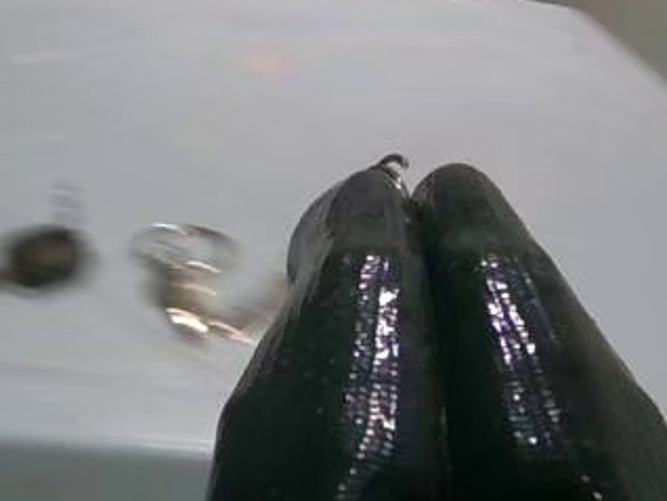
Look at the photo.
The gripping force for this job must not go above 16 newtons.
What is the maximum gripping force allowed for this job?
The maximum gripping force allowed is 16 newtons.
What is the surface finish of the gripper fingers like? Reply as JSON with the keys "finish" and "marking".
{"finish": "glossy", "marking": "fine ridges that show in the bright reflections"}
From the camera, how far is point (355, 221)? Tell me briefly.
3.2 in.
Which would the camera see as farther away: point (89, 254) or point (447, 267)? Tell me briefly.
That's point (89, 254).
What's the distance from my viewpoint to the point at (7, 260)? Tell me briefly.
13.4 in from the camera.
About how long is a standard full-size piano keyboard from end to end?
A standard 88-key piano keyboard is about 1.2 metres long.
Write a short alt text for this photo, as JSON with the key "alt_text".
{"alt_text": "A close view of two dark gripper fingertips above a white surface, with blurry small metallic items to the left."}
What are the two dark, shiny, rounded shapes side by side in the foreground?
Gripper fingers
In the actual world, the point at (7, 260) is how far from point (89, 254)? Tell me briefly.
1.5 in
